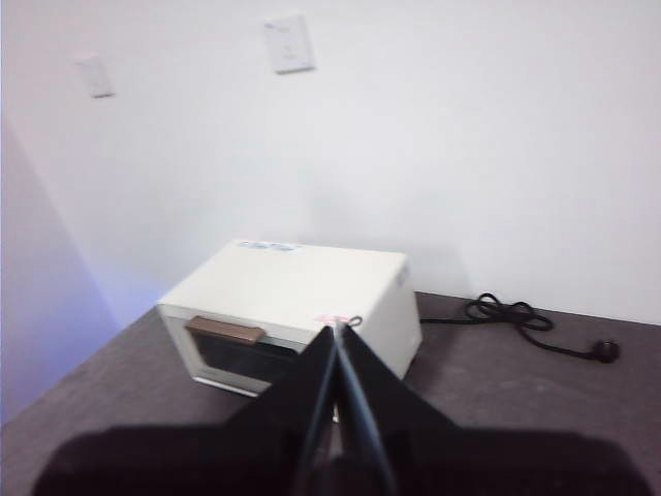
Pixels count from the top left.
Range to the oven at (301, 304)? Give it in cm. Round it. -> 66 cm
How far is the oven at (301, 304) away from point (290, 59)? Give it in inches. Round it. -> 17 in
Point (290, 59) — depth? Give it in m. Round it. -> 0.81 m
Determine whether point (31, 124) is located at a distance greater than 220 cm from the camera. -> no
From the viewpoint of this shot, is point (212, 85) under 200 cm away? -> yes
